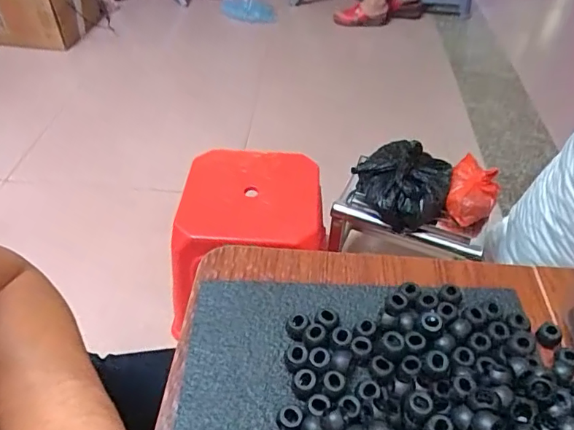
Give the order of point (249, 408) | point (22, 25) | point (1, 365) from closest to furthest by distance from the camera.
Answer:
point (1, 365) < point (249, 408) < point (22, 25)

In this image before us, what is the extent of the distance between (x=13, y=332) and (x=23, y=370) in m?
0.030

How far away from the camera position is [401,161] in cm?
91.8

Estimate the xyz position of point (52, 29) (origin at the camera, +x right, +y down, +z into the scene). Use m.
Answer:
(-0.861, -0.682, 1.788)

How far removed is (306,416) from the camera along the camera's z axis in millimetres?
285

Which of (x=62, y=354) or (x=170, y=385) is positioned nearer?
(x=62, y=354)

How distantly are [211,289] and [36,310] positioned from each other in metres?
0.117

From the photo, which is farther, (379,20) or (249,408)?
(379,20)

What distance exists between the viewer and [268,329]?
34.4cm

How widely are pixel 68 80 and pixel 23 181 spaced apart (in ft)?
1.312

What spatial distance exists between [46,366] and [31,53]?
6.027ft

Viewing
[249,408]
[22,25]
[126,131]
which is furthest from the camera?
[22,25]

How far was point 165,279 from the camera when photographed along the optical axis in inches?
64.15

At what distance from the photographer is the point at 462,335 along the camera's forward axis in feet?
1.081

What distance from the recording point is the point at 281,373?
0.319 meters

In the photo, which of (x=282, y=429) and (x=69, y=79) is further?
(x=69, y=79)

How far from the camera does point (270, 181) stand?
90.4 cm

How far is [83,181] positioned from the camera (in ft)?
5.501

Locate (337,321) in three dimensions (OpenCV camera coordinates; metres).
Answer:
(0.036, 0.076, 0.337)

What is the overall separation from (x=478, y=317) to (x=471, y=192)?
0.609 meters

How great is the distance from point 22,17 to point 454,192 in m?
1.679

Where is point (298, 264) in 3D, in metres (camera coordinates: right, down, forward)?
(0.010, 0.041, 0.399)

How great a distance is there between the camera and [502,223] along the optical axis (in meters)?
1.086
